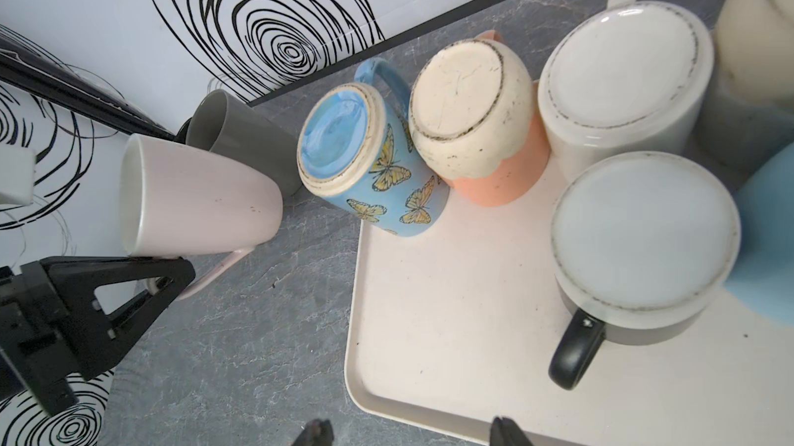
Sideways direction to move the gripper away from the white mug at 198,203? Right.
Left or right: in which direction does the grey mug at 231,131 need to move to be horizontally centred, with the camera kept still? Right.
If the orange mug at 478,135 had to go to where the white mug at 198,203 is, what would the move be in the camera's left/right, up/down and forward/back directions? Left: 193 millimeters, down: 35 millimeters and forward: 35 millimeters.
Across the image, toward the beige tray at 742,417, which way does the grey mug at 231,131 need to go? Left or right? Right.
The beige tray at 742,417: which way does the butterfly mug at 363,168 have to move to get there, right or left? Right.
